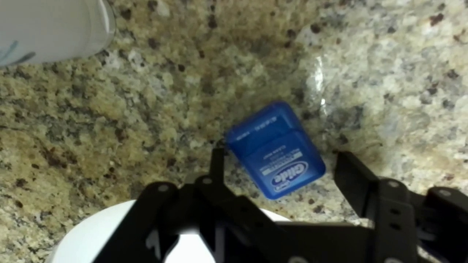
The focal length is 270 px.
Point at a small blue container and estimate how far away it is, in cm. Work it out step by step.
Position in the image: (268, 141)
Opposite edges: (252, 115), (298, 188)
Size in the image = sqrt((298 - 252)^2 + (188 - 115)^2) = 86 px
Physical size ≈ 4.9 cm
Depth = focal length * physical size / size in the image = 270 * 4.9 / 86 = 15.4 cm
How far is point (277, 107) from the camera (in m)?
0.139
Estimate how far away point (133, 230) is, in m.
0.088
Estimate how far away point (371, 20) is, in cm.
13.4
